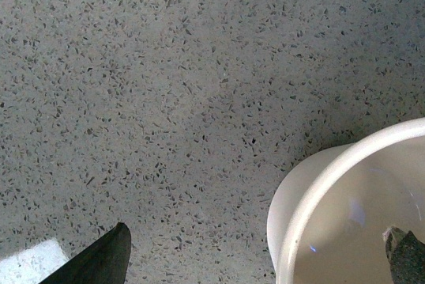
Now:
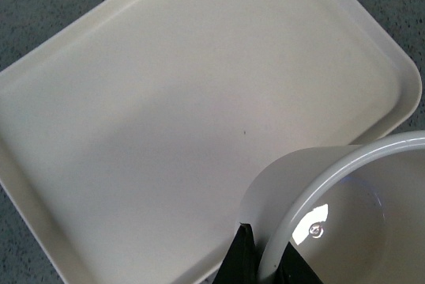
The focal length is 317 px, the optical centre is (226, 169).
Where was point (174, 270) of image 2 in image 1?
out of view
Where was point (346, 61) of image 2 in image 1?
out of view
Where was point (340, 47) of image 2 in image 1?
out of view
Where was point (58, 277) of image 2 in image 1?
out of view
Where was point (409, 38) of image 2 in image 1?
out of view
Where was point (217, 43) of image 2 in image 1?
out of view
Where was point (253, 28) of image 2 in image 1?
out of view
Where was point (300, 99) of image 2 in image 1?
out of view
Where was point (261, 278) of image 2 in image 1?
on the gripper
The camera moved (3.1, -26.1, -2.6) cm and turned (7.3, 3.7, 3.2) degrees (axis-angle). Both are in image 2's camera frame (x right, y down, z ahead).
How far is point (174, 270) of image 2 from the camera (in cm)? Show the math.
In image 1: out of view, so can't triangulate
Depth ≈ 22.7 cm
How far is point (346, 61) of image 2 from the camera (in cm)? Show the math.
In image 1: out of view, so can't triangulate
Depth ≈ 25.3 cm
